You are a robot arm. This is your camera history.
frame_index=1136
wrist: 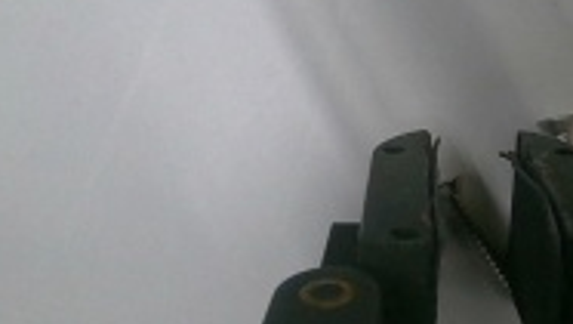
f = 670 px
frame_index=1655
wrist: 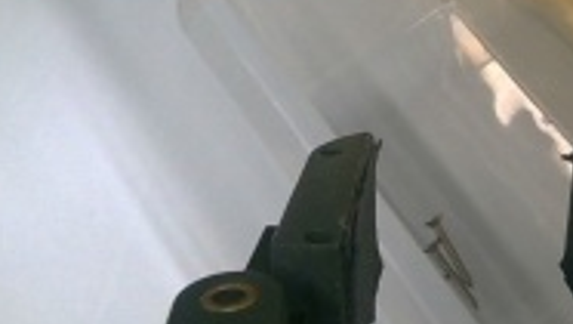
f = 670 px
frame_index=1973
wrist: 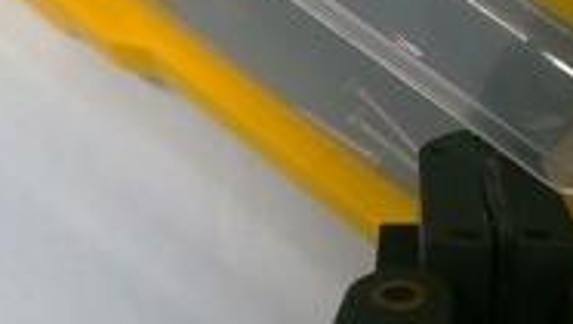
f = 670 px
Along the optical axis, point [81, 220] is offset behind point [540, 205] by 9 centimeters.
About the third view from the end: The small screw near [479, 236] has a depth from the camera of 11 centimeters.
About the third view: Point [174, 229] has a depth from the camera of 17 centimeters.
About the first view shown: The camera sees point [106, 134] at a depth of 12 centimeters.
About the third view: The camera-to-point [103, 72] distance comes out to 19 centimeters.
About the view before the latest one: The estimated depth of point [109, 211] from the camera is 25 centimeters.
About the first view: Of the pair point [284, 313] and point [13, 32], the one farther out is point [13, 32].
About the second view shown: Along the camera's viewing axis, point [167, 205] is 25 centimeters out.
